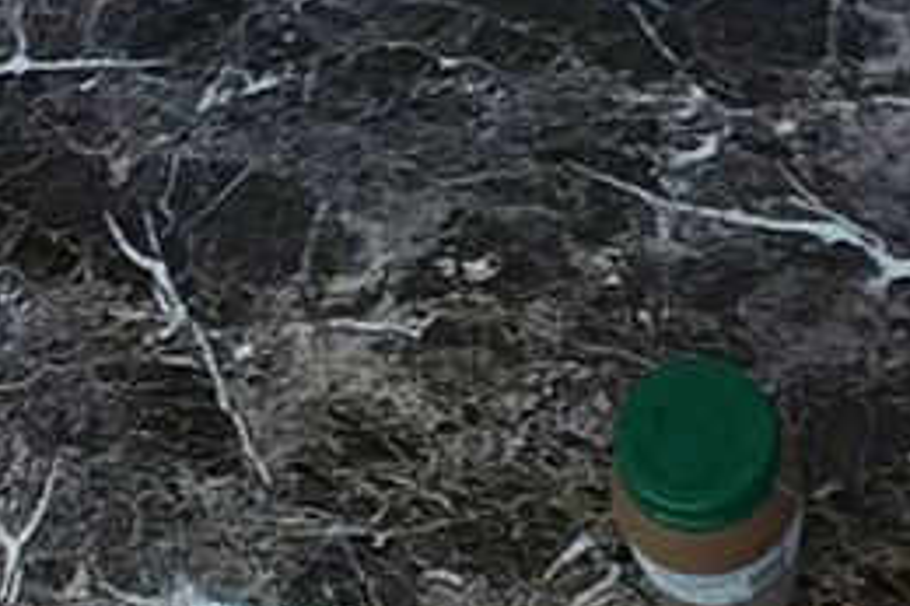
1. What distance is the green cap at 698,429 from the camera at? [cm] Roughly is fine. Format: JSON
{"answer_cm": 29}
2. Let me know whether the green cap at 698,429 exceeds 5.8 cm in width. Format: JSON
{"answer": false}
